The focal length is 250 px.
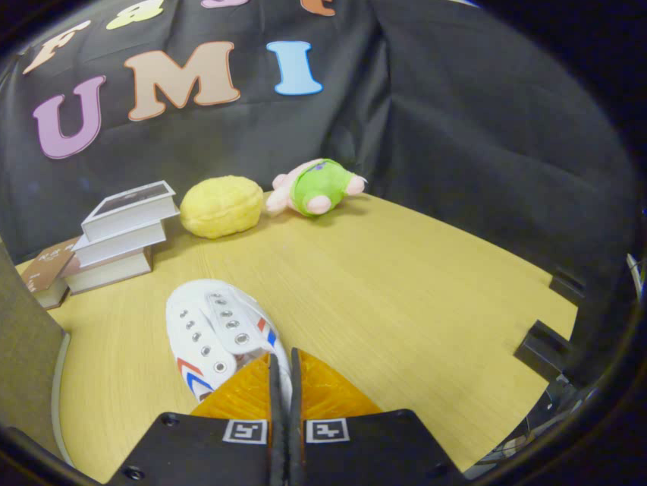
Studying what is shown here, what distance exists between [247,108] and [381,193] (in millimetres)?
620

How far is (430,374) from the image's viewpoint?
17.1 centimetres

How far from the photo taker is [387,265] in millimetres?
323

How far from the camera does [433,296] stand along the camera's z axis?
26.3 cm

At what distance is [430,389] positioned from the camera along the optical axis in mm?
157

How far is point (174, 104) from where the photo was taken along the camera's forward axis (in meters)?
0.51

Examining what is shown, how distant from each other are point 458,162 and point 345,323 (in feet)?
2.53

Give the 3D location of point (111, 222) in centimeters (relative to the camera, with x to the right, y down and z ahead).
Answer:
(-31.2, -4.1, 27.0)

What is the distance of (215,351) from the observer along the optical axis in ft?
0.46

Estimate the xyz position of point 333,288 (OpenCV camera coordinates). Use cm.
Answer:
(1.2, 6.0, 28.1)

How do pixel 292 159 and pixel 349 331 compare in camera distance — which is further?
pixel 292 159

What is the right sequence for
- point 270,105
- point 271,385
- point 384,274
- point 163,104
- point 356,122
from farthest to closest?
point 356,122 → point 270,105 → point 163,104 → point 384,274 → point 271,385

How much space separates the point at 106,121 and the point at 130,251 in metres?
0.54

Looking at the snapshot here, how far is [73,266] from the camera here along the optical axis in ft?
0.81

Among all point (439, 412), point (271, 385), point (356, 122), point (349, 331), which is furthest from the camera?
point (356, 122)

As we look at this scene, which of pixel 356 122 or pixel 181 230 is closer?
pixel 181 230

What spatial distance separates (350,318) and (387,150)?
2.850 ft

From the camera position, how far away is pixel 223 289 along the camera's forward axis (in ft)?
0.68

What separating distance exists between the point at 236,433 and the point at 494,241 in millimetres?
896

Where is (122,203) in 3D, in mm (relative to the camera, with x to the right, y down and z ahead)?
(-333, -84, 314)

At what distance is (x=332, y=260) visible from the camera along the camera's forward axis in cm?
33.7

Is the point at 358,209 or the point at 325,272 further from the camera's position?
the point at 358,209
